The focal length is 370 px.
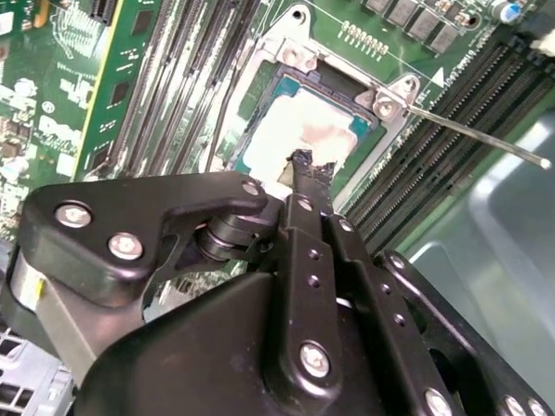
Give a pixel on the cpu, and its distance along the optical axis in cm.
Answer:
(292, 133), 16.6 cm

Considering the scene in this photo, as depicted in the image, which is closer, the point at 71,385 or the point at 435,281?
the point at 435,281

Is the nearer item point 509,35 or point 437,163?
point 509,35

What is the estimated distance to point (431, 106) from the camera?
167mm

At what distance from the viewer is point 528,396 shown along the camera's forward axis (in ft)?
0.279

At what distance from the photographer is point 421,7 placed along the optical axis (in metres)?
0.140

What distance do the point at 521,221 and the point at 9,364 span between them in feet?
0.983

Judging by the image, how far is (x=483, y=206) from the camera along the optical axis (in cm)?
18.4

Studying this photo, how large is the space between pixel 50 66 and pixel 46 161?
50 millimetres

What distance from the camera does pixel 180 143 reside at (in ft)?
0.576

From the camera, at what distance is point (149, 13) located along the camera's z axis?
0.133 m

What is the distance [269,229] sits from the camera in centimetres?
11.3

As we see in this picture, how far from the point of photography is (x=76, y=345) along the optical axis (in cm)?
6.4

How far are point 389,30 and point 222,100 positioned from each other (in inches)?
2.96

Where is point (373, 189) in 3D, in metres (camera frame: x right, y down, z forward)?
(0.049, -0.010, 0.189)

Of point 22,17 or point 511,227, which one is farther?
point 511,227

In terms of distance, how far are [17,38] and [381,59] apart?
5.99 inches

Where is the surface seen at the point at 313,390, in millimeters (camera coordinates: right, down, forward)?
(6, 29, 58)
